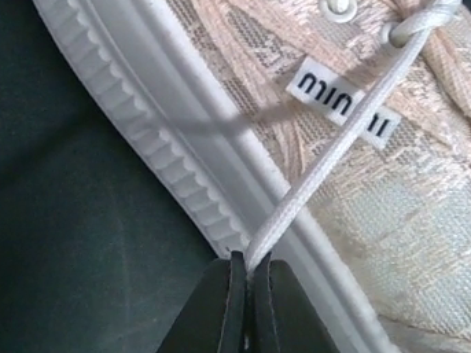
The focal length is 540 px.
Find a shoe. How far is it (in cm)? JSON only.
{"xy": [460, 254], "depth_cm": 11.7}
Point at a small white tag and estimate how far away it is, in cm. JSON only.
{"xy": [315, 84], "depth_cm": 11.9}
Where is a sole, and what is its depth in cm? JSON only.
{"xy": [128, 50], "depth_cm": 12.9}
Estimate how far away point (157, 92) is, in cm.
13.2
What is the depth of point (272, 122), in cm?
12.2
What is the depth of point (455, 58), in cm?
11.9
